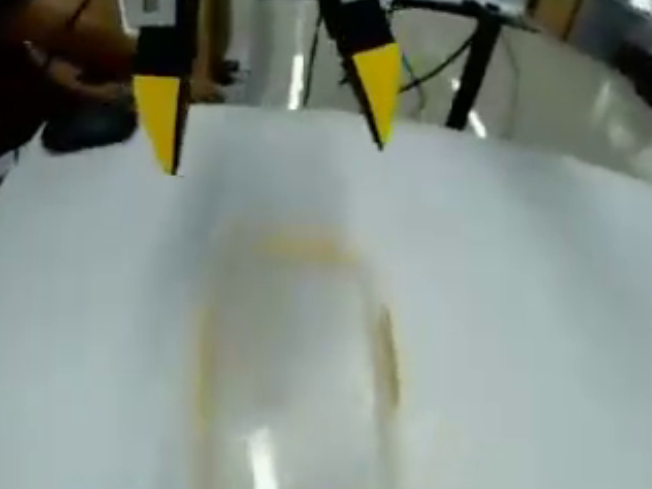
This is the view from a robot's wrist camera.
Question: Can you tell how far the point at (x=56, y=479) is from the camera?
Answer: Roughly 17.4cm

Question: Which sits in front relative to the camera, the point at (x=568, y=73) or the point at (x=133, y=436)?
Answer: The point at (x=133, y=436)

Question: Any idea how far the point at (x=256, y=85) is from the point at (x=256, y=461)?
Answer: Roughly 193.1cm

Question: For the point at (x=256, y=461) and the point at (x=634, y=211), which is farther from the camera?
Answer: The point at (x=634, y=211)

